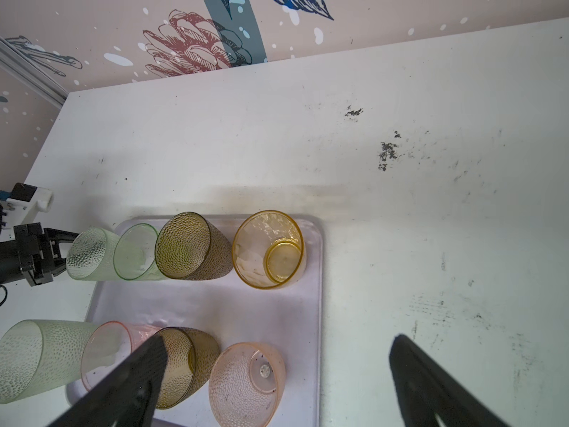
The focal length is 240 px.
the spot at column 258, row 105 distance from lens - 46.3cm
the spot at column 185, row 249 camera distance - 30.8cm
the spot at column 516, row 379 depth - 25.4cm
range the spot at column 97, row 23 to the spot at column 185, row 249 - 53.0cm
